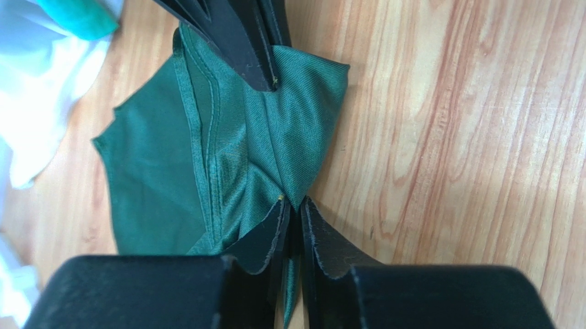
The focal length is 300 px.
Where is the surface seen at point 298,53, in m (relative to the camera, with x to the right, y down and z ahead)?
(0.001, -0.050, 0.130)

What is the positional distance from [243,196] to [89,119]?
0.814 feet

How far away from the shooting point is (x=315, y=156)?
0.461 feet

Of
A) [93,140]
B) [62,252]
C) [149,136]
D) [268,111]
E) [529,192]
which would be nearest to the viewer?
[529,192]

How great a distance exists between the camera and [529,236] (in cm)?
10.4

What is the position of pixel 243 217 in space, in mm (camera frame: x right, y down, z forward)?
(-31, 29, 172)

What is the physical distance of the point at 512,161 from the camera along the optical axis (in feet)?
0.353

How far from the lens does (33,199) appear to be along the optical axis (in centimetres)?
40.9

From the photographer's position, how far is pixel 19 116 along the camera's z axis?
15.33 inches

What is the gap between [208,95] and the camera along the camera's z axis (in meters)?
0.199

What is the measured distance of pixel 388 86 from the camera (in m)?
0.135

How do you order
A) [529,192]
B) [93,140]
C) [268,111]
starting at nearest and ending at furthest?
1. [529,192]
2. [268,111]
3. [93,140]

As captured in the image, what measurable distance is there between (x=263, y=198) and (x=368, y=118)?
0.071 m

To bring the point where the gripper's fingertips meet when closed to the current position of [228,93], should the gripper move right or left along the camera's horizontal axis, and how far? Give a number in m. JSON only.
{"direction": "left", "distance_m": 0.042}

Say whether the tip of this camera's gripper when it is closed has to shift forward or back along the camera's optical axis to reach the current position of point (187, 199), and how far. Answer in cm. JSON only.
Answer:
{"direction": "forward", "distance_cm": 5.9}

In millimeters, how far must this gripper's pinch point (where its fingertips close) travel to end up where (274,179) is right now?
19

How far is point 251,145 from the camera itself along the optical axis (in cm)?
16.8

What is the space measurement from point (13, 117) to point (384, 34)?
1.629ft

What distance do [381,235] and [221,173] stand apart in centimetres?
10.0

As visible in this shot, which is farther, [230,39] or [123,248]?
[123,248]

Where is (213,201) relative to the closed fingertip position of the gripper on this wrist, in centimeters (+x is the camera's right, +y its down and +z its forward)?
(-5.2, 0.3, 3.8)

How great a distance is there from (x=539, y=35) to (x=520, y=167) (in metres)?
0.048

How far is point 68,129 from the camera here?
348 mm

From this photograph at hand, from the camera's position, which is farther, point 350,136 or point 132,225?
point 132,225

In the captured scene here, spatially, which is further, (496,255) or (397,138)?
(397,138)

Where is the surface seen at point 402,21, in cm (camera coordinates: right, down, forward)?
(4.7, -6.6, 13.3)

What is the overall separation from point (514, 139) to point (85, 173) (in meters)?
0.370
